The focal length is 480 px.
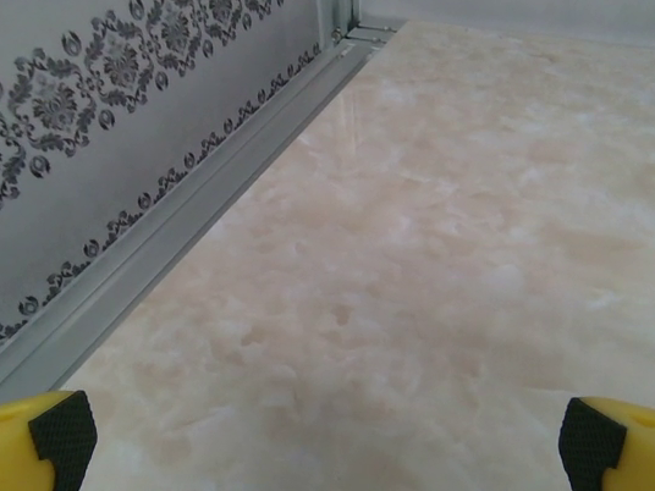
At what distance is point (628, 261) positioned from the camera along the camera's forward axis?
269mm

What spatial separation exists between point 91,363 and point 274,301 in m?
0.102

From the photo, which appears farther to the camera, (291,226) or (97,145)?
(97,145)

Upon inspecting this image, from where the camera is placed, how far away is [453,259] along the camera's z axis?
0.281 metres

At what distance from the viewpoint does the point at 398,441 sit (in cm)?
21.2

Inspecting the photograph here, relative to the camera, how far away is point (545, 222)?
0.295m

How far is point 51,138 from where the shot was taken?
30.9 cm

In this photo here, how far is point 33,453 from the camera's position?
7.6cm

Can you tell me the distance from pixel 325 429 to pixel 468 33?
0.419 m

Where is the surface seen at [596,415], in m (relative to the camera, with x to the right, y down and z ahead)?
(0.046, 0.029, 0.083)

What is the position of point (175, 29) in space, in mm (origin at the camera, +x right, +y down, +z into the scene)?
(-120, -170, 374)

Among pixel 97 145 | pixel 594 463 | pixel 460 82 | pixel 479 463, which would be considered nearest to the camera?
pixel 594 463

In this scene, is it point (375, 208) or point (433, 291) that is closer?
point (433, 291)

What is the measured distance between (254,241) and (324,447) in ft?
0.452

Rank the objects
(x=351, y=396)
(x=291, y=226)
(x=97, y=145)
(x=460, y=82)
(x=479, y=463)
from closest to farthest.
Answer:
(x=479, y=463), (x=351, y=396), (x=291, y=226), (x=97, y=145), (x=460, y=82)

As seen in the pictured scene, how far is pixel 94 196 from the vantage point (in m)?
0.351

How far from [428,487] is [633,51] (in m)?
0.422

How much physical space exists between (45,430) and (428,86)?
1.315 feet

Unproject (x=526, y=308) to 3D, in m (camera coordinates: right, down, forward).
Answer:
(0.104, 0.033, 0.253)

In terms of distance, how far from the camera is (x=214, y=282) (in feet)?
0.931

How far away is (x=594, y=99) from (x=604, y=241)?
160 mm

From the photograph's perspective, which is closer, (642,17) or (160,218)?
(160,218)

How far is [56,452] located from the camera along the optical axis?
8.2 cm
